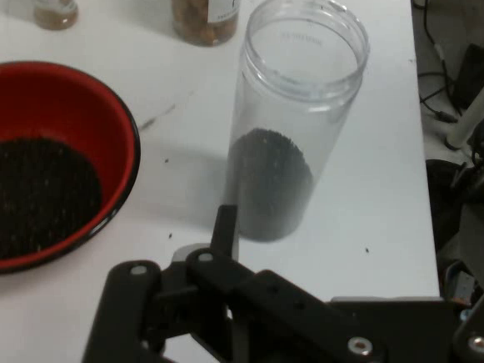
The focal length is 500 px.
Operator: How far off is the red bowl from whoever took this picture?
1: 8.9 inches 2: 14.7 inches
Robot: 2: 14.7 inches
